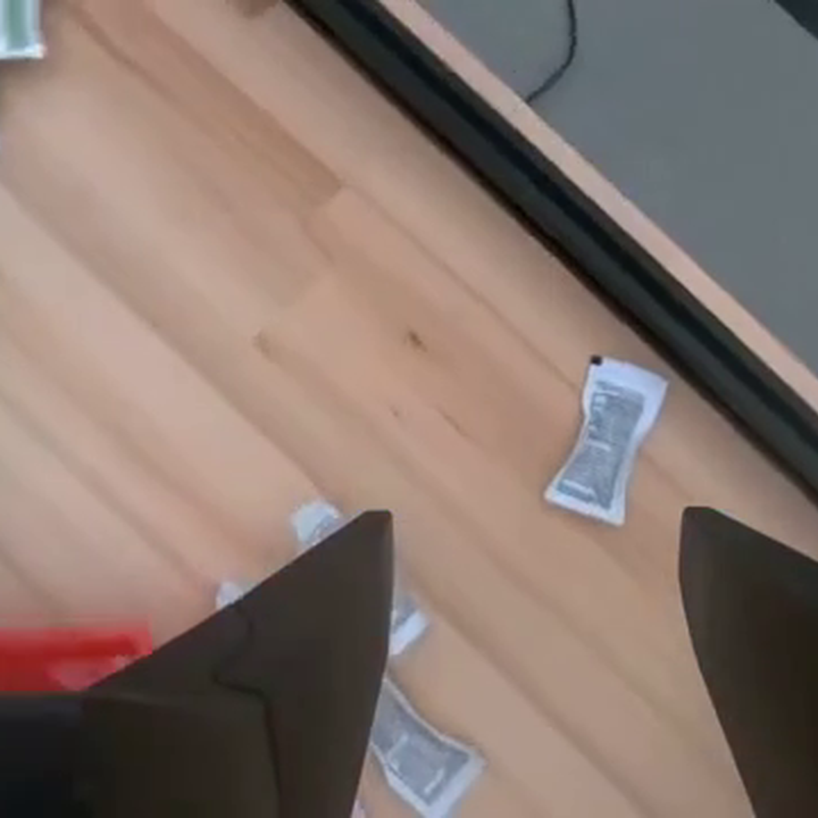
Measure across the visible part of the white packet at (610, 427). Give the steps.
True span ~ 6.1 cm
Opposite edges: (582, 514), (631, 365)
Apparent span = sqrt((631 - 582)**2 + (514 - 365)**2) = 157 px
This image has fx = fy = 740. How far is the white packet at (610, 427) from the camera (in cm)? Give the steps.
Distance = focal length * true span / apparent span = 740 * 6.1 / 157 = 28.8 cm
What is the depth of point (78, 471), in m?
0.266
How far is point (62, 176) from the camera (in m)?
0.284
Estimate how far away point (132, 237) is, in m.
0.282
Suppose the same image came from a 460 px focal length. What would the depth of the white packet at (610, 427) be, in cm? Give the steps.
Distance = focal length * true span / apparent span = 460 * 6.1 / 157 = 17.9 cm
